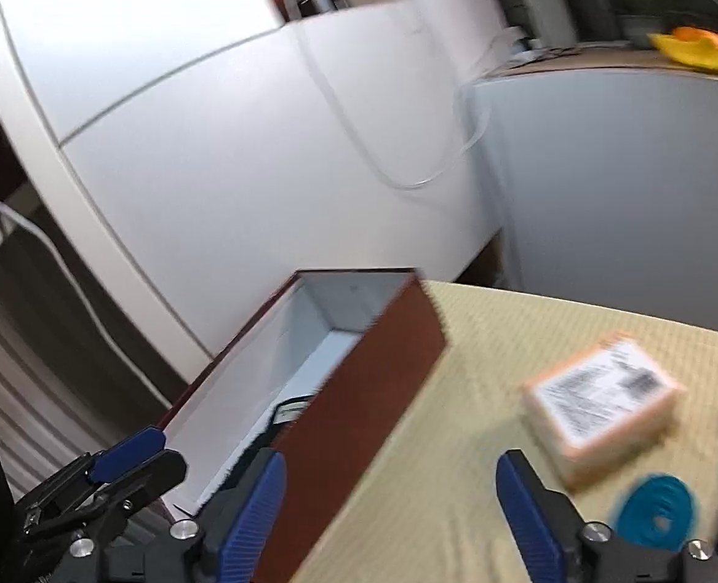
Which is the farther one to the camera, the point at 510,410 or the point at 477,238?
the point at 477,238

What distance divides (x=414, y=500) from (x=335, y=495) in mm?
65

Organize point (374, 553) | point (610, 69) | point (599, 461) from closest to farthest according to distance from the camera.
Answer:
point (599, 461), point (374, 553), point (610, 69)

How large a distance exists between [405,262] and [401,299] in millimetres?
279

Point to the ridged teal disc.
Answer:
(659, 510)

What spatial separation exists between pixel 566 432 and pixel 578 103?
1.809 feet

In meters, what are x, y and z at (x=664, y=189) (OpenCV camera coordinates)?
(0.494, -0.196, 0.463)

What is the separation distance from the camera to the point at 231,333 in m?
0.419

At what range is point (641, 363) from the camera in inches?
8.56

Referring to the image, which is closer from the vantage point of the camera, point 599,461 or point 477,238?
point 599,461

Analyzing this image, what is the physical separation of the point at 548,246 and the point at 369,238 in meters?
0.419

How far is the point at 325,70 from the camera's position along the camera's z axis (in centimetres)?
45.3

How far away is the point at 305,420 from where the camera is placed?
253mm

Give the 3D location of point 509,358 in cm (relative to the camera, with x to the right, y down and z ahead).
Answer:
(14.4, 6.2, 34.0)

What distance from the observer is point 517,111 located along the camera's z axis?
1.941 feet

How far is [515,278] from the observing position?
0.845 m

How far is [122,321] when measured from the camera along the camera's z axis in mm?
334

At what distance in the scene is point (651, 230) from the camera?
52.2 cm
